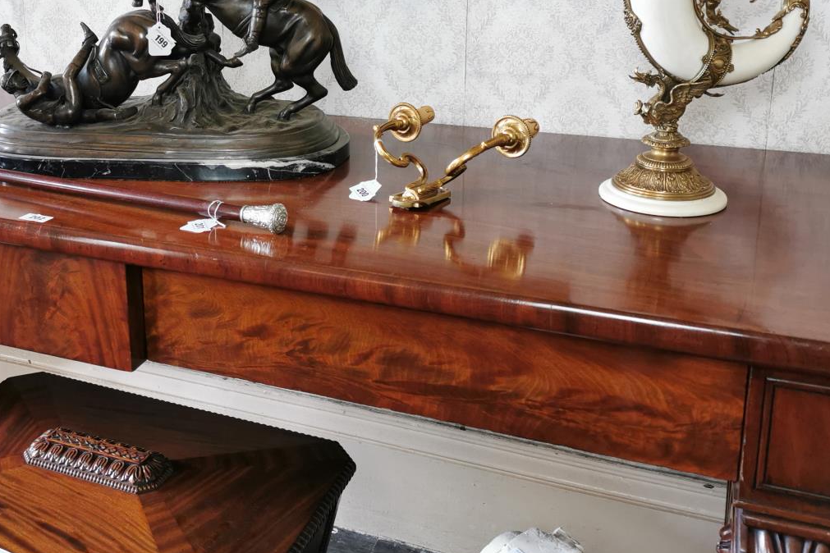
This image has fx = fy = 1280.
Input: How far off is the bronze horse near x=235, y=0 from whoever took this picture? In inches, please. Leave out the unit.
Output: 86.1
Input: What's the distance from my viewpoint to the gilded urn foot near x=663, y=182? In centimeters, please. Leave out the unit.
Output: 198.2
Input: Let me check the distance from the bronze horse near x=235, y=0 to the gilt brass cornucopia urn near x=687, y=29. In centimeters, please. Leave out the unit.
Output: 74.2
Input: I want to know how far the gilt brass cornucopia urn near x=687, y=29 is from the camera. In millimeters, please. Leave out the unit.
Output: 1931
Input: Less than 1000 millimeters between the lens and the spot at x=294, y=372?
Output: No
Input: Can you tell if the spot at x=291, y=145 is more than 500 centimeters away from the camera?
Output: No
